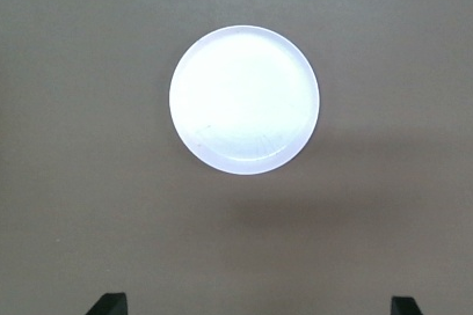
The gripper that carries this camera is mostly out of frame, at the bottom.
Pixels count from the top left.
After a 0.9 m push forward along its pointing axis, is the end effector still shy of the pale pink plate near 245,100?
no
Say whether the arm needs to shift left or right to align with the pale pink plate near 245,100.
Measured against the claw, the pale pink plate near 245,100 lies left.
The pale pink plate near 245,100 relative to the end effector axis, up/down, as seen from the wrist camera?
To bring the jaws onto the pale pink plate near 245,100 vertically in the wrist view, the gripper should travel 0.068 m up.
